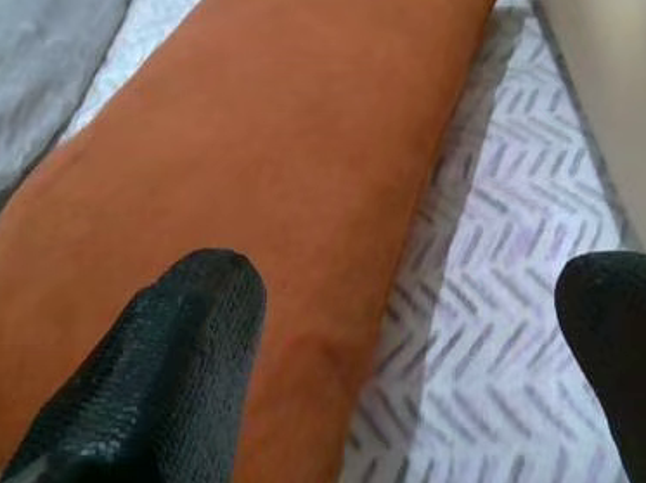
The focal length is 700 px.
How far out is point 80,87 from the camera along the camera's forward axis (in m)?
0.683

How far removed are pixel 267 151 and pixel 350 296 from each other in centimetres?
10.0

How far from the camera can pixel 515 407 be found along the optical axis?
0.353 m

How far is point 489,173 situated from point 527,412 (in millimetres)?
172

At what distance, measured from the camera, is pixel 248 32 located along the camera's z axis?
47.3 centimetres

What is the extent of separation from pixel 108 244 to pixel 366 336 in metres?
0.133

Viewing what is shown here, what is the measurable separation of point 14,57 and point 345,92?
0.464 m

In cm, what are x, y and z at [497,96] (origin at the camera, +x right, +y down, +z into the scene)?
(13.1, -10.8, 51.4)

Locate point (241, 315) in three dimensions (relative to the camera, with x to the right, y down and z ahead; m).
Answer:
(-0.010, 0.010, 0.093)

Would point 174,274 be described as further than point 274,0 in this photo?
No

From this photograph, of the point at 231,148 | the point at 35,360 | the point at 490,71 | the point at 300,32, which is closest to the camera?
the point at 35,360

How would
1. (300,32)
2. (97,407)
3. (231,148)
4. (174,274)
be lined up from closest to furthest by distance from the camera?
(97,407) → (174,274) → (231,148) → (300,32)

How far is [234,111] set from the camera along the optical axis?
1.336ft

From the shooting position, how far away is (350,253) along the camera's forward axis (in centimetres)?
33.0

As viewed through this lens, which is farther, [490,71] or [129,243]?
[490,71]

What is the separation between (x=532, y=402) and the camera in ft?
1.154

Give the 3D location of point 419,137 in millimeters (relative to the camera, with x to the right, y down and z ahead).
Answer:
(55, -59, 395)

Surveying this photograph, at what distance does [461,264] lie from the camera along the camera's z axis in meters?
0.418

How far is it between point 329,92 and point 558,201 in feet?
0.516

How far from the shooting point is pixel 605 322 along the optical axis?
0.291ft

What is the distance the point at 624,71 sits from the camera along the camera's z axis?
32.2cm

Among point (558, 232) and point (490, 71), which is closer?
point (558, 232)

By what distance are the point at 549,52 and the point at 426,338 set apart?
274mm
